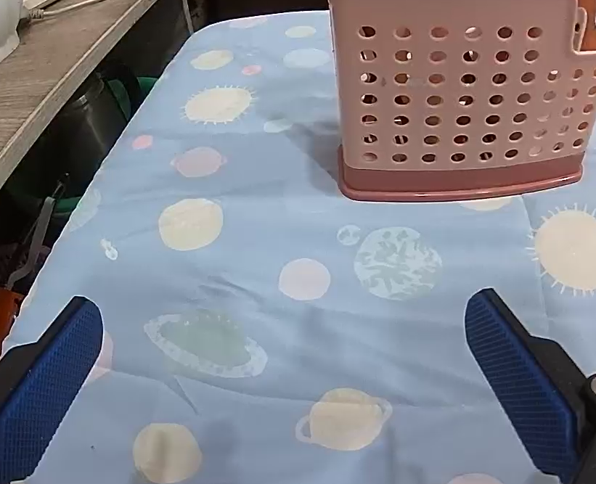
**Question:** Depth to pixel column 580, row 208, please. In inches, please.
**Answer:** roughly 10.4 in

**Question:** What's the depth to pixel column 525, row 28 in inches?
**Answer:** roughly 7.6 in

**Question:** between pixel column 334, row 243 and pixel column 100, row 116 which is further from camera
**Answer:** pixel column 100, row 116

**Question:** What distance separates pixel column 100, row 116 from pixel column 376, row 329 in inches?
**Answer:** roughly 20.4 in

